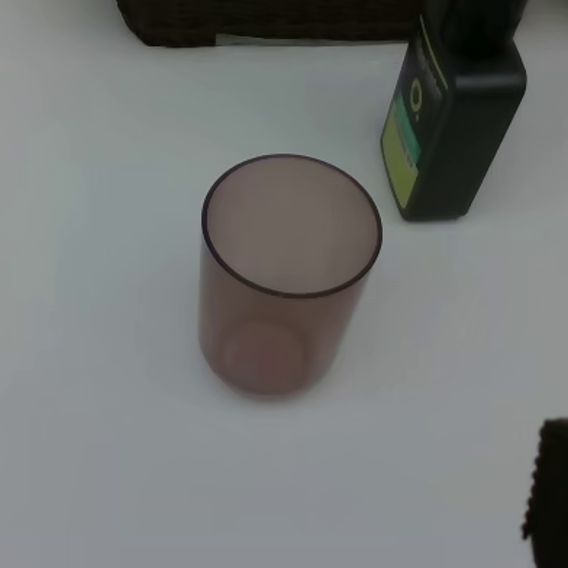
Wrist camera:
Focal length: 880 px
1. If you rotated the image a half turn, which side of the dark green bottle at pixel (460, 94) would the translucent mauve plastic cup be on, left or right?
Right
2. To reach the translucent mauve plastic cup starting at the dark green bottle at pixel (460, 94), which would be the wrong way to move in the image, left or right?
Right
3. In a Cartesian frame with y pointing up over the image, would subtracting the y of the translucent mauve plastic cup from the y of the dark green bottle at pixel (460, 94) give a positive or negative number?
Positive
